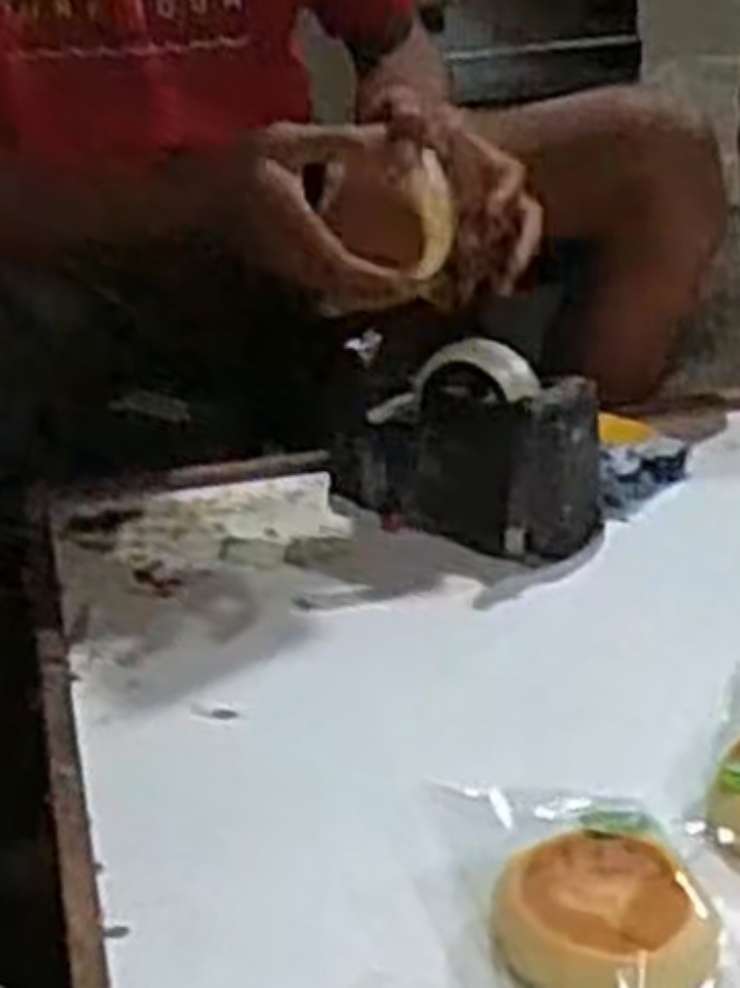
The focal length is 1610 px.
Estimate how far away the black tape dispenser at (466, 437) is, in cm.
109.4
